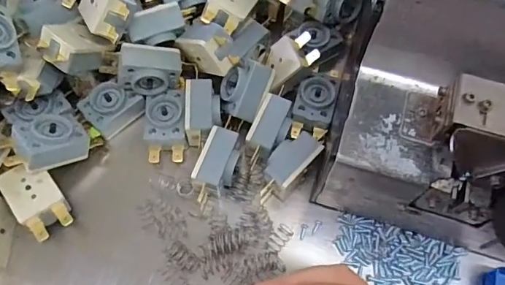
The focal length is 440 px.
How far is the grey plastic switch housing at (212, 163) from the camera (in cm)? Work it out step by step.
Edge pixels: (236, 132), (202, 210)
True size ≈ 5.3 cm
Size in the image = √((236 - 202)² + (210 - 132)²) = 85 px
Distance = focal length × true size / size in the image = 440 × 5.3 / 85 = 27.4 cm
